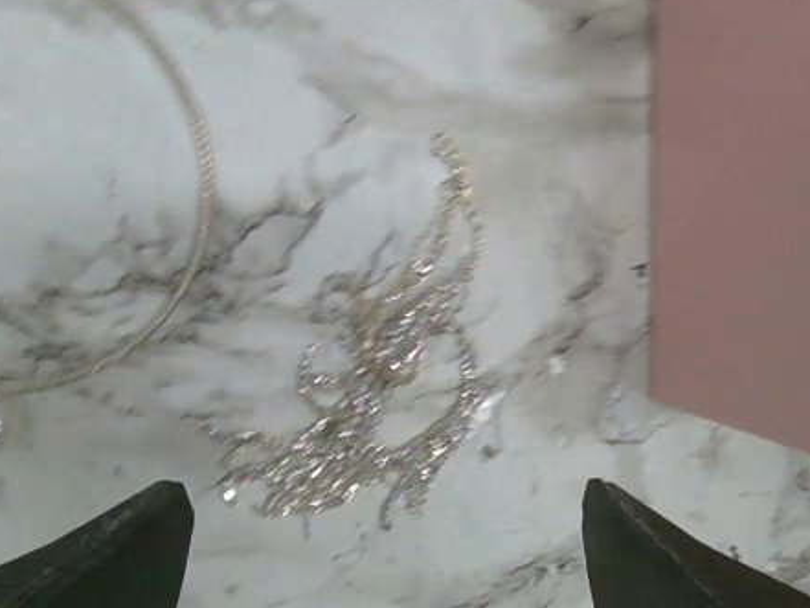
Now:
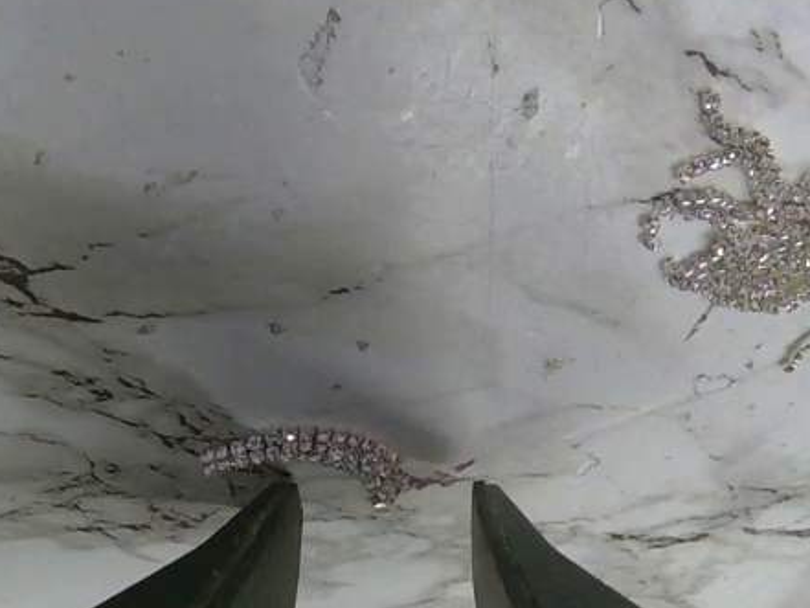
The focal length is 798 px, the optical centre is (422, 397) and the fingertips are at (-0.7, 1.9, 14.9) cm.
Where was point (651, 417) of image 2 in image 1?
[325, 594]
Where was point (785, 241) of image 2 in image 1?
[314, 467]
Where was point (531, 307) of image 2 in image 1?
[192, 564]
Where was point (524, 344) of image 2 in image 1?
[204, 585]
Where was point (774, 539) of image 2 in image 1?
out of view
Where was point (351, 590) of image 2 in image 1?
out of view
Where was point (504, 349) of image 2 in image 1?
[194, 594]
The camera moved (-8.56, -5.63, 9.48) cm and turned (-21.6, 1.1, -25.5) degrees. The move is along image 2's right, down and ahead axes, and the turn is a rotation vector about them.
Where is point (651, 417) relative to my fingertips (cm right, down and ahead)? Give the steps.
Same point in image 1: (325, 594)
Lens distortion: small
Without the rotation = (325, 594) rotated by (21.6, -1.1, 25.5) degrees = (302, 235)
Parallax in x = 302 - 651 = -349 px
Pixels from centre = 302 - 422 = -120 px
Depth = (focal length * move right - pixels from centre * move ahead) / parallax = (798 * (-8.56) - (-120) * 9.48) / (-349) = (-6830.88 - (-1137.6)) / (-349) = -5693.28 / (-349) = 16.3 cm
Right of the camera = (x - centre x) * depth / focal length = (651 - 422) * 16.3 / 798 = 4.7 cm
Down from the camera = (y - centre y) * depth / focal length = (417 - 397) * 16.3 / 798 = 0.4 cm
Offset = (right, down, depth) - fingertips = (4.7, 0.4, 16.3) - (-0.7, 1.9, 14.9) = (5.4, -1.5, 1.4) cm
Between the fingers? no
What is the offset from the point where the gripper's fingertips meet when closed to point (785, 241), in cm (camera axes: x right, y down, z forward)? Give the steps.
Same point in image 1: (314, 467)
Lens distortion: small
Without the rotation = (314, 467) rotated by (21.6, -1.1, 25.5) degrees = (341, 108)
Parallax in x = 341 - 785 = -444 px
Pixels from centre = 341 - 422 = -81 px
Depth = (focal length * move right - pixels from centre * move ahead) / parallax = (798 * (-8.56) - (-81) * 9.48) / (-444) = (-6830.88 - (-767.88)) / (-444) = -6063 / (-444) = 13.7 cm
Right of the camera = (x - centre x) * depth / focal length = (785 - 422) * 13.7 / 798 = 6.2 cm
Down from the camera = (y - centre y) * depth / focal length = (241 - 397) * 13.7 / 798 = -2.7 cm
Offset = (right, down, depth) - fingertips = (6.2, -2.7, 13.7) - (-0.7, 1.9, 14.9) = (6.9, -4.6, -1.2) cm
Between the fingers? no
